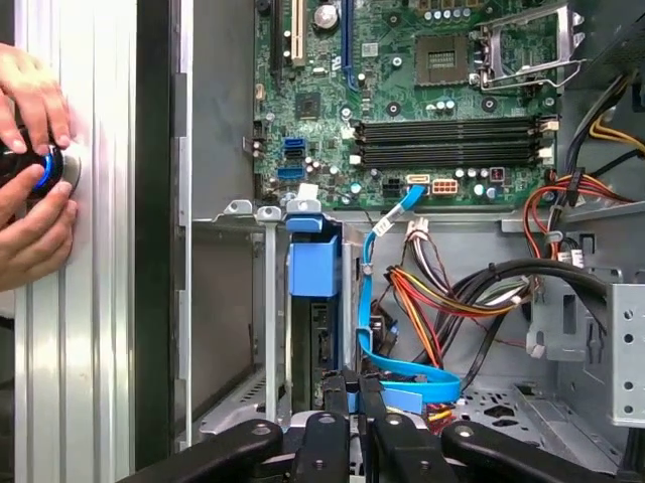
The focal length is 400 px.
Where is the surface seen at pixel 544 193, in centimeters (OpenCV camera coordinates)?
(17.4, -4.1, 31.0)

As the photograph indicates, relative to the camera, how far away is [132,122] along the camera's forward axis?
15.64 inches

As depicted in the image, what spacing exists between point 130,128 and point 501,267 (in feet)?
1.196

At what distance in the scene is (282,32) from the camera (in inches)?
13.48

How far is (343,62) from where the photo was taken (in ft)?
1.081

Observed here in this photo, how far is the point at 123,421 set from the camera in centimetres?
39.3

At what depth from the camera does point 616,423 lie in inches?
6.62

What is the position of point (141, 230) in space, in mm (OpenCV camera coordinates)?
(-89, -8, 196)

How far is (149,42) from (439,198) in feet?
0.757

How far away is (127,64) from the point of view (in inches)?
15.45

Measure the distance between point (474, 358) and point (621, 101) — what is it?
0.770 ft

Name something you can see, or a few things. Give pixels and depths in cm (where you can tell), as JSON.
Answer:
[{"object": "disk", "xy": [313, 343], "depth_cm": 20.2}, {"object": "blue flat cable", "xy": [437, 387]}]

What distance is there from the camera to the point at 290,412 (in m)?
0.205

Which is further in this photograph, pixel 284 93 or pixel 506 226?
pixel 284 93

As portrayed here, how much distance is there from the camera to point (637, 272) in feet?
0.678

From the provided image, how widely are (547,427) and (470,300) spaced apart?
3.52 inches

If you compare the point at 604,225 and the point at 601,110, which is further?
the point at 601,110

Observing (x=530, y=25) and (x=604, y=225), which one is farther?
(x=530, y=25)
